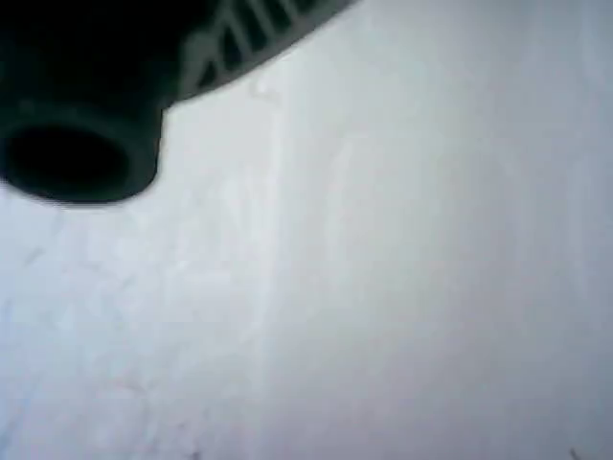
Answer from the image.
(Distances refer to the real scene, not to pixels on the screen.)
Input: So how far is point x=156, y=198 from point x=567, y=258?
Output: 23.9cm or so.
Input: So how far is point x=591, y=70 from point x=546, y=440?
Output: 21.9cm or so.
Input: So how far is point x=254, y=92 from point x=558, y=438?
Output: 27.5cm or so.
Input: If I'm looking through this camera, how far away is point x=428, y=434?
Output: The camera is 26.5cm from point x=428, y=434.
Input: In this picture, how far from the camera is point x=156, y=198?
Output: The depth is 24.7cm.
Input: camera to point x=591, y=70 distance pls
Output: 23.7cm.
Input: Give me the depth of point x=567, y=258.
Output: Its depth is about 25.1cm.
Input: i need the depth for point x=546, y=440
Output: Roughly 26.5cm.
